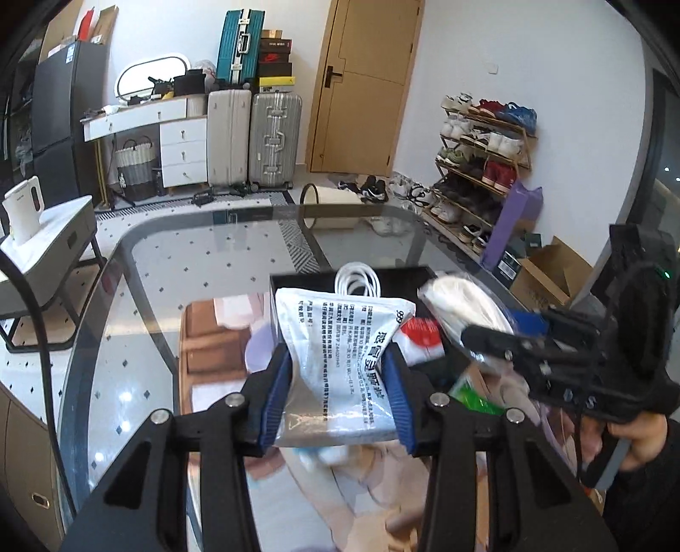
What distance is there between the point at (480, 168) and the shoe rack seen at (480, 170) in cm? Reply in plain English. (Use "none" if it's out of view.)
I get 1.2 centimeters.
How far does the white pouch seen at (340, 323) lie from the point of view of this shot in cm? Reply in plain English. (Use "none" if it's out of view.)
Roughly 11.9 centimeters from the viewpoint.
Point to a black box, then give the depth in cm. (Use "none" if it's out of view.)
(306, 280), 24.1 centimeters
